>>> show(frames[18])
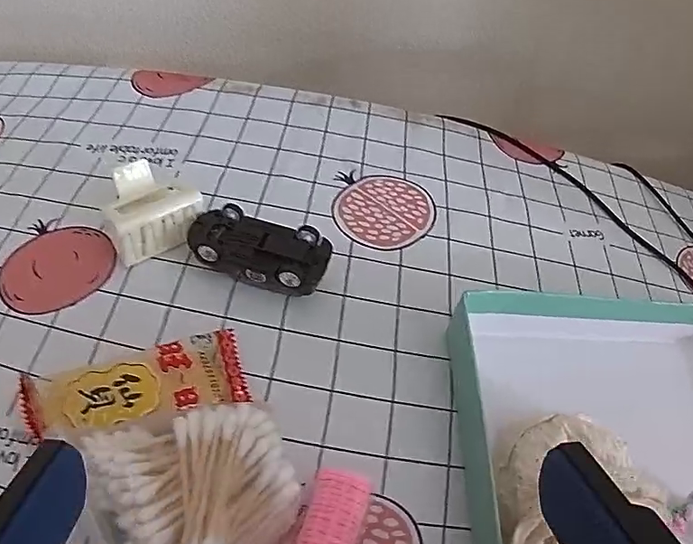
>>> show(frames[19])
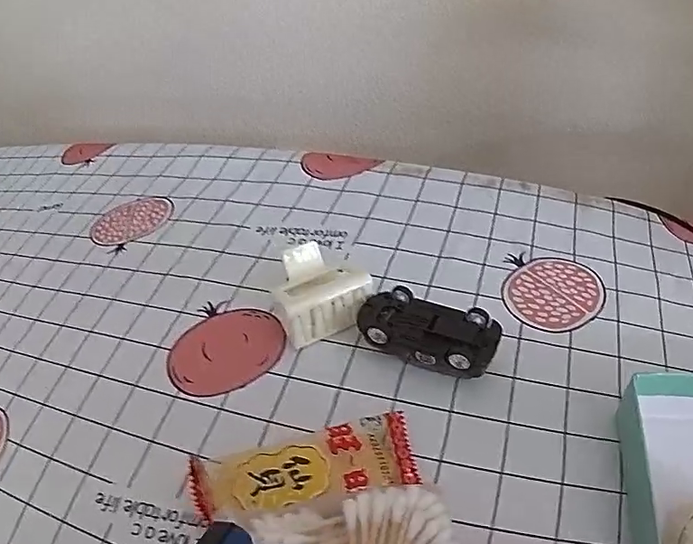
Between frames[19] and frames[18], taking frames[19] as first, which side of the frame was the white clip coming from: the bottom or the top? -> the bottom
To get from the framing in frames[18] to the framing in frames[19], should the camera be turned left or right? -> left
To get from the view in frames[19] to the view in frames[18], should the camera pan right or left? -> right
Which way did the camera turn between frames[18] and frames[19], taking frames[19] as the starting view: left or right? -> right
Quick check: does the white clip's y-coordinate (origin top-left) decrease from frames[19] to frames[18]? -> yes
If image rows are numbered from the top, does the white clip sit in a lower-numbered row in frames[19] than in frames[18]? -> no
